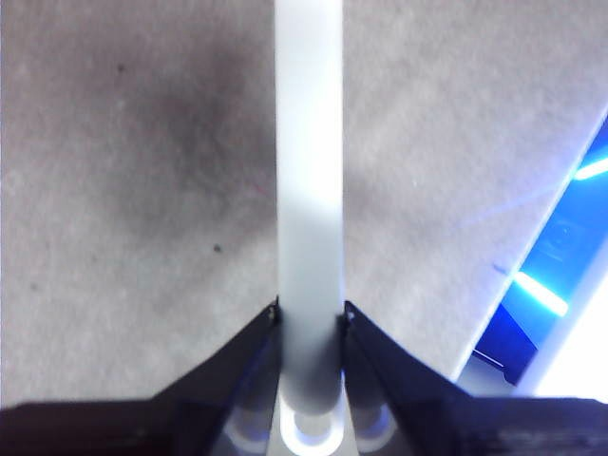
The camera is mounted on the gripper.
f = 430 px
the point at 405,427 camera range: 2.8 inches
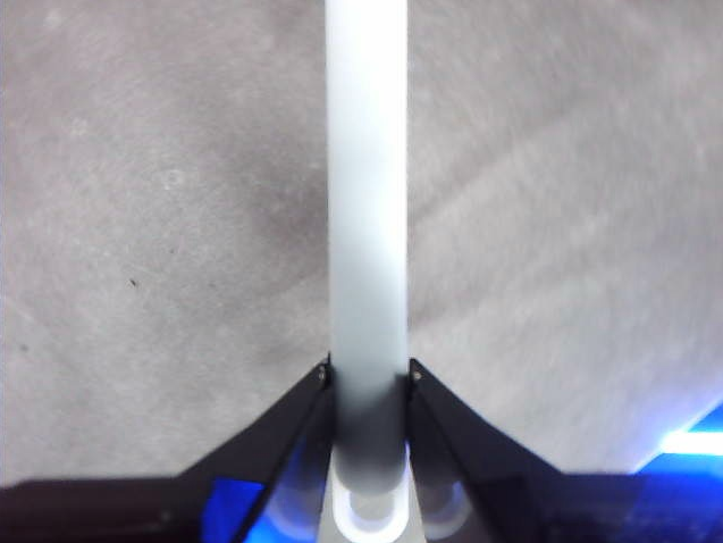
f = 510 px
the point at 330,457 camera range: 4.8 inches
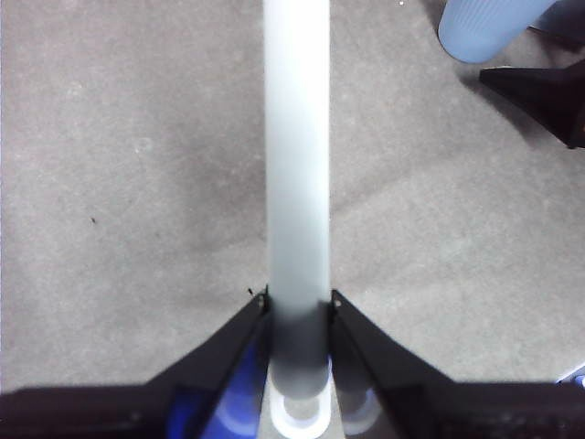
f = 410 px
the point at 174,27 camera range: 13.8 inches
